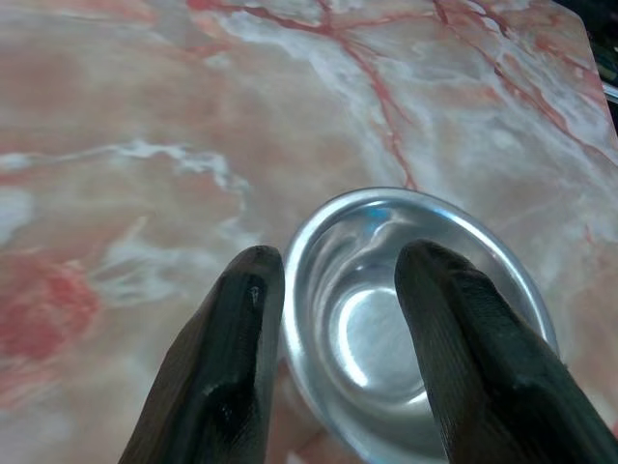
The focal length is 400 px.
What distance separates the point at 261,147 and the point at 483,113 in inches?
8.34

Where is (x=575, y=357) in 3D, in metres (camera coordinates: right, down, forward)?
(0.152, 0.071, 0.222)

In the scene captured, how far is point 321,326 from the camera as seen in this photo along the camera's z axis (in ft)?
0.609

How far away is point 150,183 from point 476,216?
0.676 ft

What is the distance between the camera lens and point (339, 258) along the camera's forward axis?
0.196 m

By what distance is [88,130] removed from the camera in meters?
0.215

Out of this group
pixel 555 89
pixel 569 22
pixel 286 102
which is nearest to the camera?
pixel 286 102

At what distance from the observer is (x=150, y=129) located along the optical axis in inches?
8.94

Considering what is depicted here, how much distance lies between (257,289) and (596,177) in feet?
1.206

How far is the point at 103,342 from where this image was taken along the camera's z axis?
0.521 ft

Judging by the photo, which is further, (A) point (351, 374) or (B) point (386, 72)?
(B) point (386, 72)

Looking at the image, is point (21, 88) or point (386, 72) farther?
point (386, 72)

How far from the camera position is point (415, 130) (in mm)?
298

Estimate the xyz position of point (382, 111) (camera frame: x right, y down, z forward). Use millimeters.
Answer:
(55, -93, 299)

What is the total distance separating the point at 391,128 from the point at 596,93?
301mm

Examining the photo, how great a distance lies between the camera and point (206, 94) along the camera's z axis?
256 mm

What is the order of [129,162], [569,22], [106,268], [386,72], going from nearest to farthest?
[106,268], [129,162], [386,72], [569,22]

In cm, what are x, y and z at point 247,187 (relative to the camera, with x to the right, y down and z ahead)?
(-3.6, -2.6, 22.4)

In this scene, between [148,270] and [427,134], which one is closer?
[148,270]

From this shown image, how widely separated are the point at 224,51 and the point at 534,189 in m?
0.256

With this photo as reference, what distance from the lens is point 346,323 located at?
189 millimetres

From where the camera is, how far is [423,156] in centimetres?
28.3

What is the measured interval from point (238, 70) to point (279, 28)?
73mm
